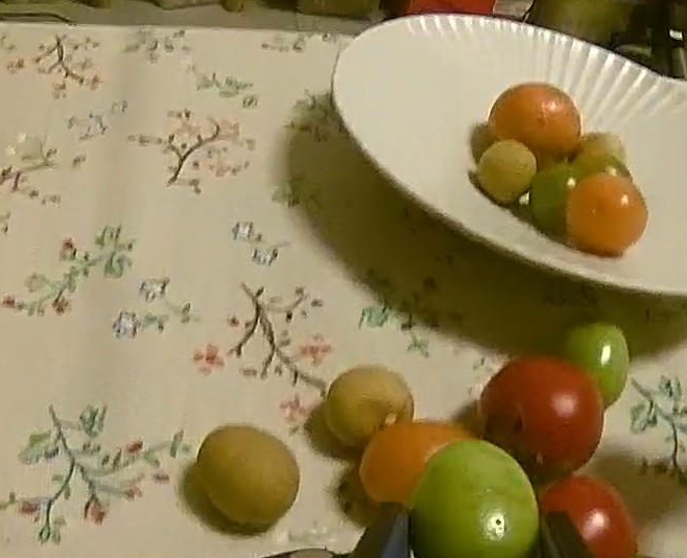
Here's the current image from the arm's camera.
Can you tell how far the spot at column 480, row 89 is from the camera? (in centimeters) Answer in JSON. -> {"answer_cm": 37.3}
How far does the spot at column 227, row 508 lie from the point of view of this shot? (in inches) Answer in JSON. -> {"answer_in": 7.8}
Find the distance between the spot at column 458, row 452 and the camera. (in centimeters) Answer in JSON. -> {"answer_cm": 15.3}
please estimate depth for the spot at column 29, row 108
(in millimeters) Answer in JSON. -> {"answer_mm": 338}
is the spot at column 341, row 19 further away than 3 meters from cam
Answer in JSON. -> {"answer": false}
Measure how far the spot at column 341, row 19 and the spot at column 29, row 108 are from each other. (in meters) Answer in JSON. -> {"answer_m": 1.005}
